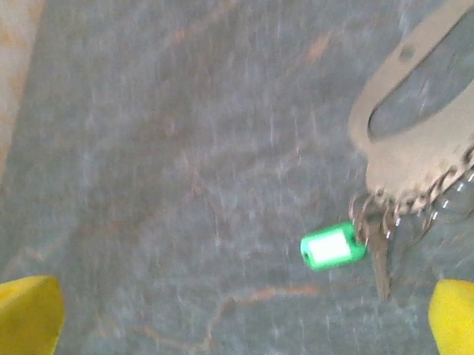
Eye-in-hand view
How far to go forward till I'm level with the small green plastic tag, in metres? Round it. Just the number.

0.10

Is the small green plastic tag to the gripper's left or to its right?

right

